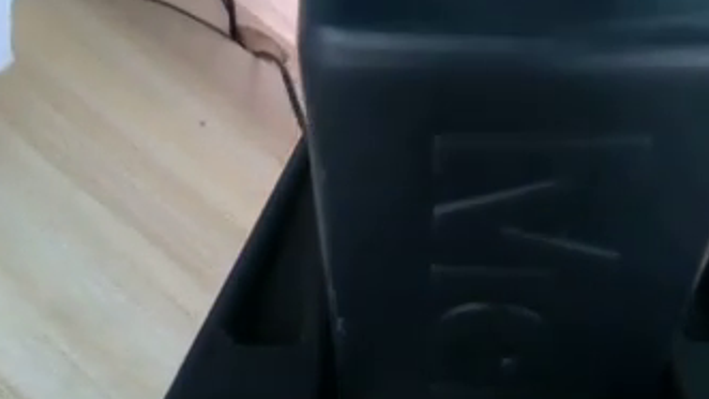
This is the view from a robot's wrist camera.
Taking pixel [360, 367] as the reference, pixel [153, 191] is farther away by 260 mm.
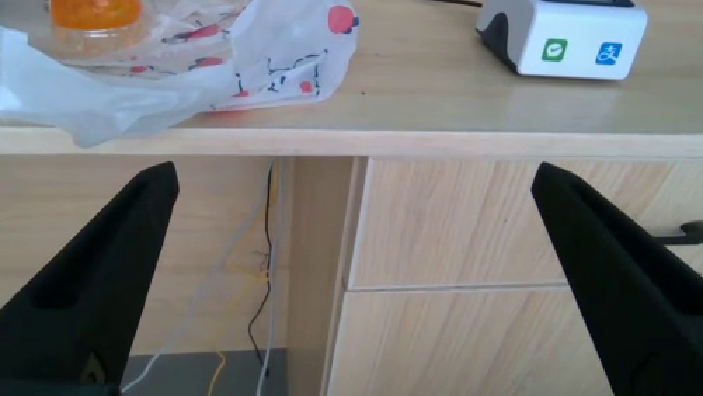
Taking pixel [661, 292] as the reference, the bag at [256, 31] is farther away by 185 mm.
